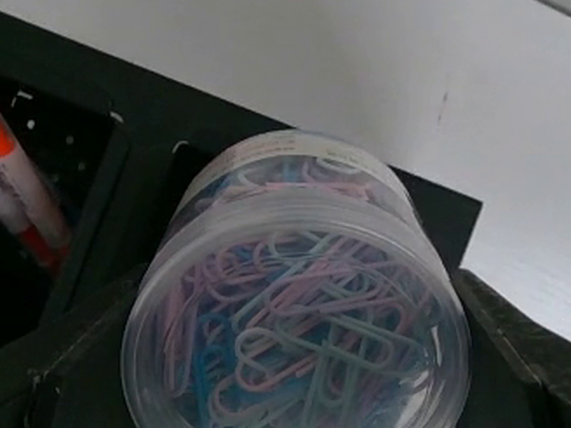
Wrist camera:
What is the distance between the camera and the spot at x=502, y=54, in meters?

It's 0.319 m away.

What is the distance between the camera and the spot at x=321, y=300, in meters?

It's 0.125 m away.

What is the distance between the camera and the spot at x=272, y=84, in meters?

It's 0.320 m away.

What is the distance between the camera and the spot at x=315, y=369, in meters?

It's 0.127 m away.

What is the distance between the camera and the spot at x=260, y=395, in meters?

It's 0.127 m away.

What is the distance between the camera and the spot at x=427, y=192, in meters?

It's 0.191 m away.

